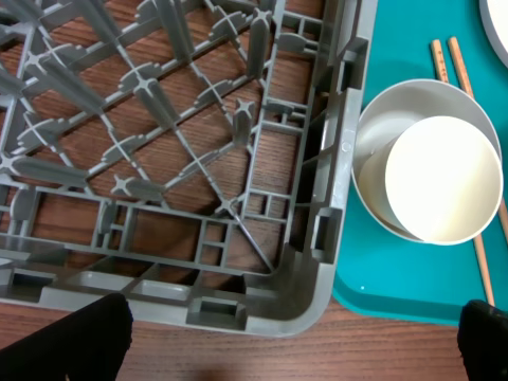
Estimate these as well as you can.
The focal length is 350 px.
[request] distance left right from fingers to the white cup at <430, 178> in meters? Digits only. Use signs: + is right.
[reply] 0.080
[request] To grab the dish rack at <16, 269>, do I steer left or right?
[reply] left
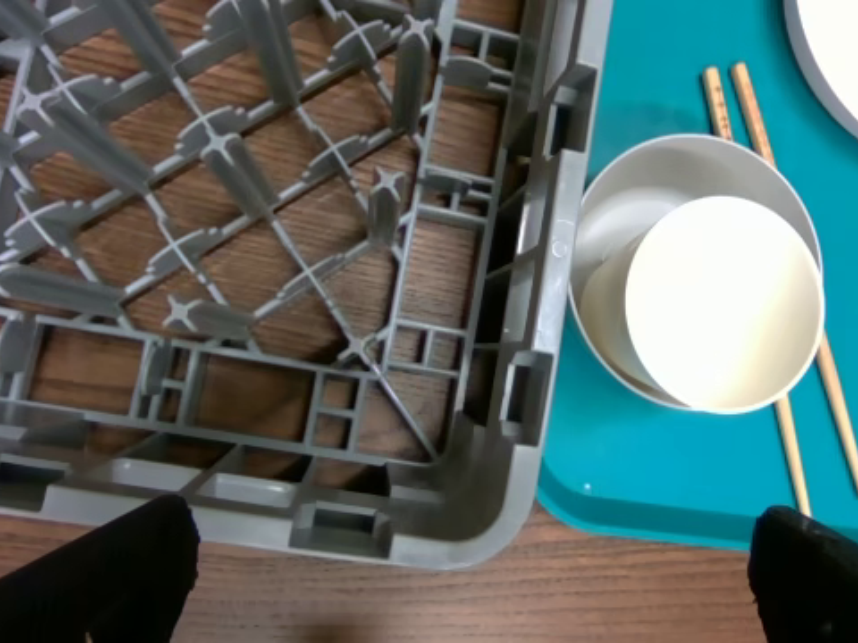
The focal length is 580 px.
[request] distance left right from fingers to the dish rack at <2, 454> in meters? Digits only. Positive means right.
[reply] -0.141
